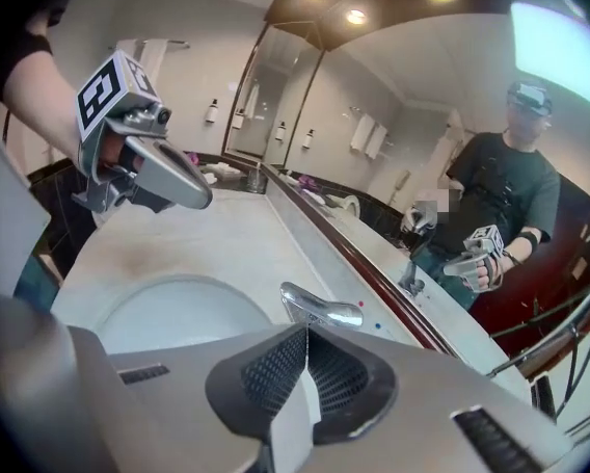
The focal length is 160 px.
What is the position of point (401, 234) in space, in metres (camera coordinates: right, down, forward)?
(1.274, -0.034, 1.646)

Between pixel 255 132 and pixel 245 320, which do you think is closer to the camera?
pixel 245 320

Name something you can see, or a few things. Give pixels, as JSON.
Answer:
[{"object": "chrome faucet", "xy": [318, 308]}]

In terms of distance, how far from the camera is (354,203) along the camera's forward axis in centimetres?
151.5

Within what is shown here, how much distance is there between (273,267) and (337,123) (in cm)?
145.8

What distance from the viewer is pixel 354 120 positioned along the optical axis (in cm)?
124.1

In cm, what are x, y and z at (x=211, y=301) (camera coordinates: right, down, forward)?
(-15.5, 11.8, 26.0)

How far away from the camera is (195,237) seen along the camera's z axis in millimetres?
395

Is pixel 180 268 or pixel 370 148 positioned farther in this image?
pixel 370 148

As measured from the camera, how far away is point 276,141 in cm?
122.9

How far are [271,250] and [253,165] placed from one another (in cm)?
76.4

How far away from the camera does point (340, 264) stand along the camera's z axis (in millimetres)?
330

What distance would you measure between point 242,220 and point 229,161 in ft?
2.48

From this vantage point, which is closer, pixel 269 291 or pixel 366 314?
pixel 366 314

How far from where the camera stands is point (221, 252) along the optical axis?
380mm

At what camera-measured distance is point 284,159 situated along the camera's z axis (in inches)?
52.16

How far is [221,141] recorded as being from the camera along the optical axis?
101.9cm

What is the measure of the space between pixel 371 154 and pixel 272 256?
5.248 feet
